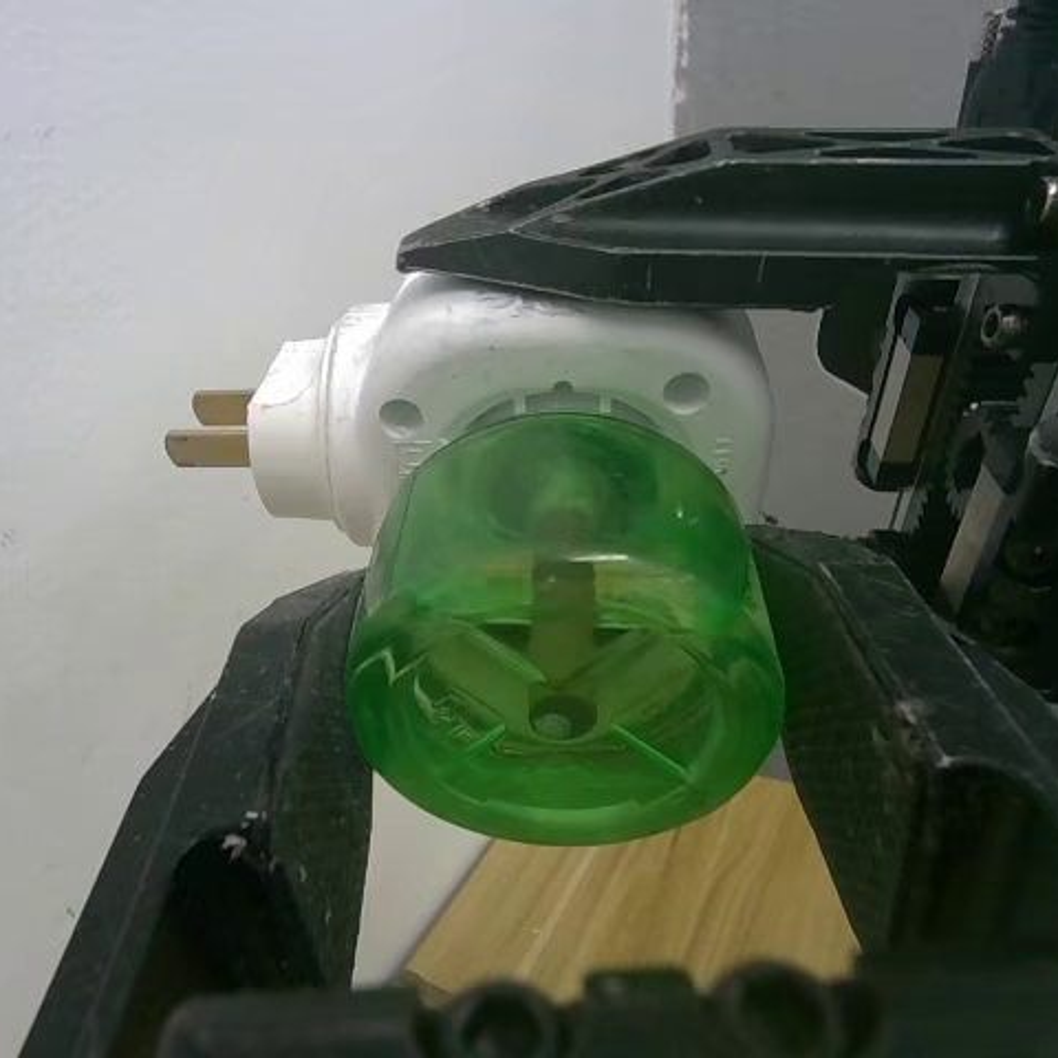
The translucent green bottle located at (567, 673) is roughly 36mm across.
